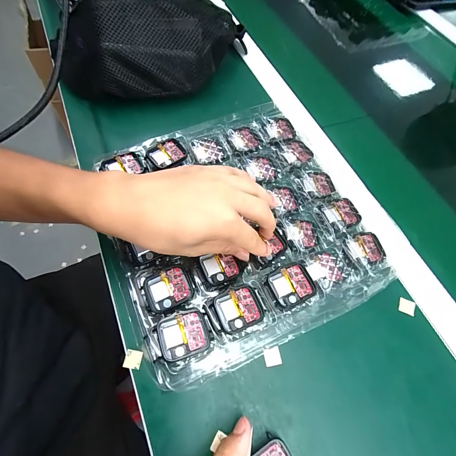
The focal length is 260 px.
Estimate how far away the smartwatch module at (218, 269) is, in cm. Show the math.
Edge pixels: (201, 268), (242, 268)
Real size ≈ 4.1 cm
Size in pixels = 242 - 201 = 41 px
Distance from the camera = focal length × real size / size in pixels = 260 × 4.1 / 41 = 26.0 cm
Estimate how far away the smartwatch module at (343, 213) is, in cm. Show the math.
Edge pixels: (332, 200), (349, 229)
Real size ≈ 4.0 cm
Size in pixels = √((349 - 332)² + (229 - 200)²) = 34 px
Distance from the camera = focal length × real size / size in pixels = 260 × 4.0 / 34 = 30.6 cm
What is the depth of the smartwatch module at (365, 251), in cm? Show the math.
Edge pixels: (348, 253), (379, 242)
Real size ≈ 3.6 cm
Size in pixels = √((379 - 348)² + (253 - 242)²) = 33 px
Distance from the camera = focal length × real size / size in pixels = 260 × 3.6 / 33 = 28.4 cm
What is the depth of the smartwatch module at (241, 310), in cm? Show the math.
Edge pixels: (218, 318), (259, 301)
Real size ≈ 4.2 cm
Size in pixels = √((259 - 218)² + (318 - 301)²) = 44 px
Distance from the camera = focal length × real size / size in pixels = 260 × 4.2 / 44 = 24.8 cm
